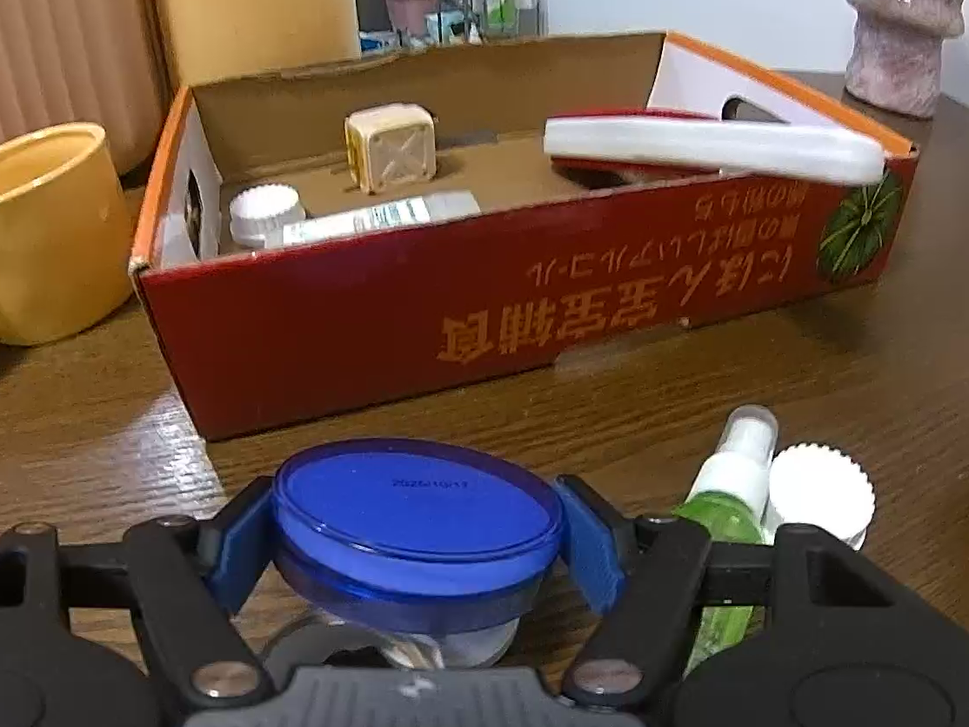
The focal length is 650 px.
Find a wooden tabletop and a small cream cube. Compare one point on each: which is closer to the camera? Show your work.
Wooden tabletop: at (30, 445), depth ≈ 21.8 cm
Small cream cube: at (391, 149), depth ≈ 34.5 cm
Comparison: 21.8 < 34.5
Closer to the camera: wooden tabletop
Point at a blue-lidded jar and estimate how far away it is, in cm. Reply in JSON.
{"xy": [418, 514], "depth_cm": 12.9}
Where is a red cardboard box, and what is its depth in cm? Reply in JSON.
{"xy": [508, 306], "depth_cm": 21.1}
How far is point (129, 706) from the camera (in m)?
0.05
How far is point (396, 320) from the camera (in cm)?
20.2
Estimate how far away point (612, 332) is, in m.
0.23
